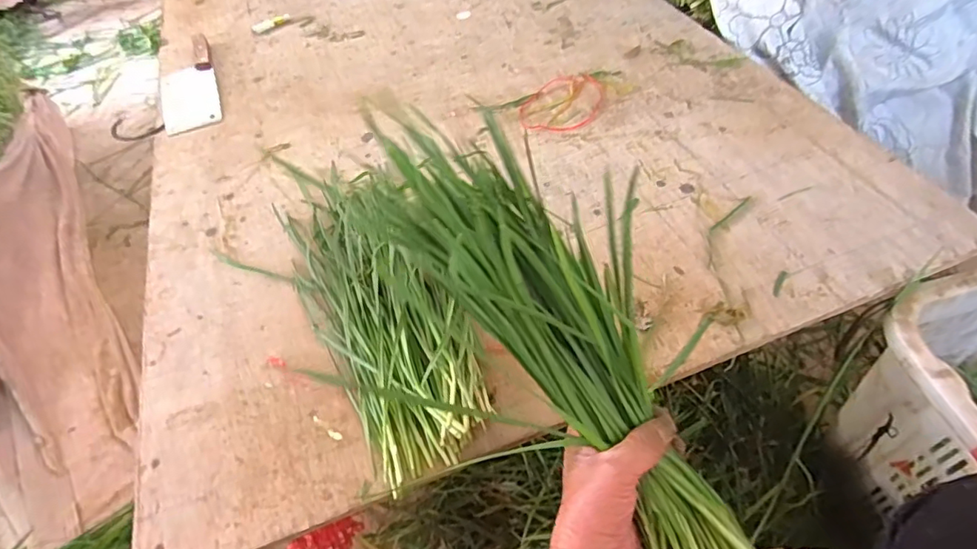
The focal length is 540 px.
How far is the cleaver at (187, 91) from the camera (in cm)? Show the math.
Edge pixels: (193, 35), (211, 124)
Actual size: about 15.7 cm
Size in pixels = sqrt((211 - 193)^2 + (124 - 35)^2) = 91 px
Depth = focal length * actual size / size in pixels = 540 * 15.7 / 91 = 93.2 cm
